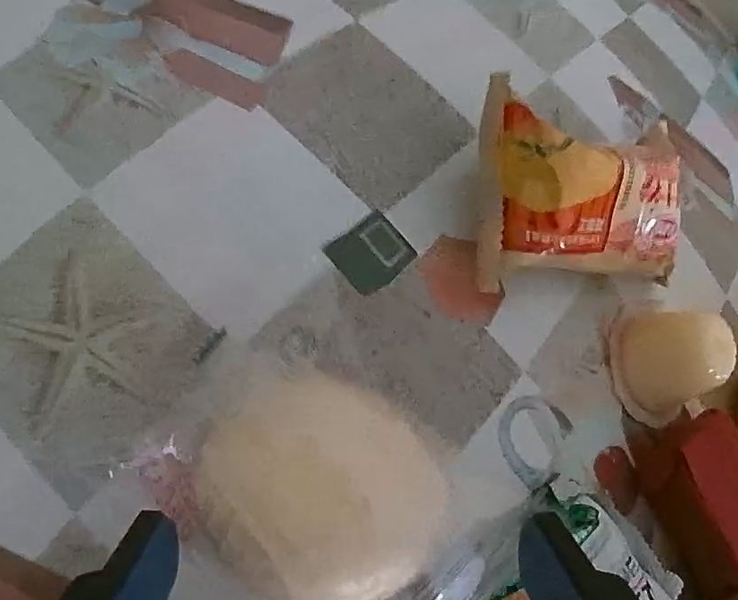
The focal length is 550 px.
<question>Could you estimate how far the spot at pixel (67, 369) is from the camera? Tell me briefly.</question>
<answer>Estimated at 13 centimetres.</answer>
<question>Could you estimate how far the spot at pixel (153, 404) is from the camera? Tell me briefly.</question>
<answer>Estimated at 13 centimetres.</answer>
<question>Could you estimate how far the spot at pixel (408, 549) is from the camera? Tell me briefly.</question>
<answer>Estimated at 12 centimetres.</answer>
